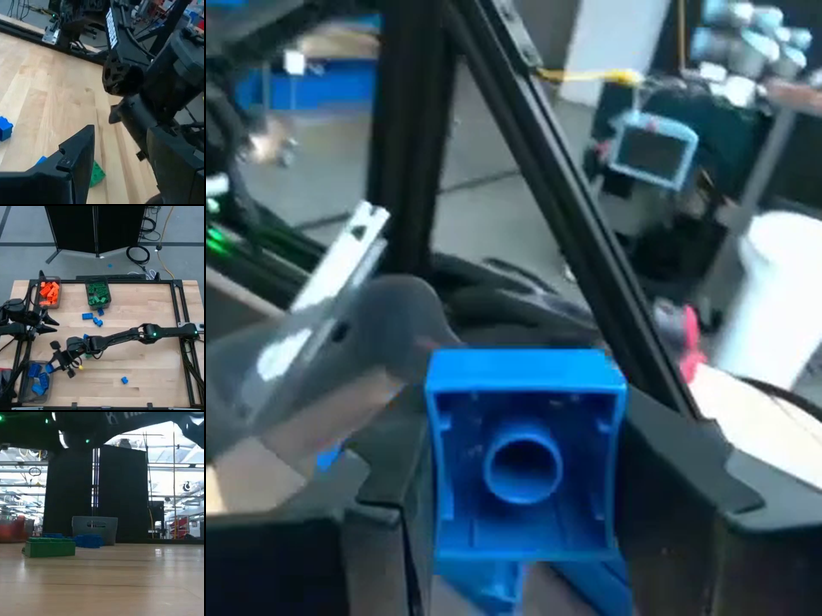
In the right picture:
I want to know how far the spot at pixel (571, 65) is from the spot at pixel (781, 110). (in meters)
3.102 m
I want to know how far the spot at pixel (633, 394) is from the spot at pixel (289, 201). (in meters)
2.853 m
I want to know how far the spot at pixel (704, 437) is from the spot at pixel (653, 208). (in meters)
2.472 m
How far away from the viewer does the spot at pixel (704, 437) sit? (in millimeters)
83 mm
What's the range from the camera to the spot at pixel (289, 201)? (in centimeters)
265.9 cm
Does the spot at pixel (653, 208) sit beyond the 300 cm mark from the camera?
No
